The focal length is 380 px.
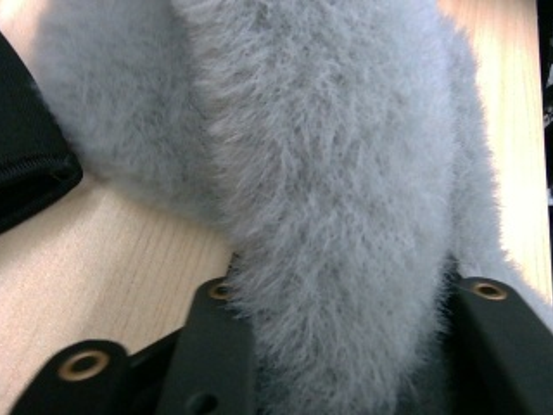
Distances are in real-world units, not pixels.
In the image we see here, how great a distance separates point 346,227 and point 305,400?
30 mm

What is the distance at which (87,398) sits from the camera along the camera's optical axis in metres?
0.053

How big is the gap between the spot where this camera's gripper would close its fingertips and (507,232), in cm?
9.3

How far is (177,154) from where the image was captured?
3.53 inches

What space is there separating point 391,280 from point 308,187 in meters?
0.022

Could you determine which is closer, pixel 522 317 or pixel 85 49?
pixel 522 317

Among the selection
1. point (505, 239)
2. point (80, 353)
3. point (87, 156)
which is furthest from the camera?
point (505, 239)

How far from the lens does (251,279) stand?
69 mm

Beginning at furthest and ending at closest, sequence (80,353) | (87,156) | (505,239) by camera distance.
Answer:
1. (505,239)
2. (87,156)
3. (80,353)

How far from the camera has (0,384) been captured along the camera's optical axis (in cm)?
8.9

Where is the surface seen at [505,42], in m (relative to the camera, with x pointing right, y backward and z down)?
(0.126, -0.196, -0.091)

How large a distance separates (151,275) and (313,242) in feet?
0.191

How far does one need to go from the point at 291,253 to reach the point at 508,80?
0.186 meters

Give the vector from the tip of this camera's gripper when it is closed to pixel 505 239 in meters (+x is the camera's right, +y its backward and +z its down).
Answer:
(0.081, -0.040, 0.006)

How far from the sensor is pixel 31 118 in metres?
0.090

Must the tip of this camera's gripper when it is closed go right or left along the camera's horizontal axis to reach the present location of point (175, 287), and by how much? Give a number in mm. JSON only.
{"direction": "left", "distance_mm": 45}

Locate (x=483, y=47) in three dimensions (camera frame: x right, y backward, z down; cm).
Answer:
(10.8, -18.8, -8.4)

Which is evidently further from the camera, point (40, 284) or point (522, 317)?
point (40, 284)

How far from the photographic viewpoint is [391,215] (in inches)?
2.64

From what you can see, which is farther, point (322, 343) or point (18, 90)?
point (18, 90)

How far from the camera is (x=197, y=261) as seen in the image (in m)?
0.106

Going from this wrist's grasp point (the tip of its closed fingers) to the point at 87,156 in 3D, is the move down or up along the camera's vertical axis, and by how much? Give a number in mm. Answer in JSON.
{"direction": "up", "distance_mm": 19}

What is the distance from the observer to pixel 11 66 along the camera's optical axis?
3.65 inches

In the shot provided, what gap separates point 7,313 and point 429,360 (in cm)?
9.5

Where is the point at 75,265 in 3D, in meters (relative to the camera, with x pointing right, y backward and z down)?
(-0.052, -0.100, 0.015)

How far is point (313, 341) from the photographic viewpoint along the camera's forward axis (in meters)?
0.064

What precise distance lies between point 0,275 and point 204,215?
0.052m
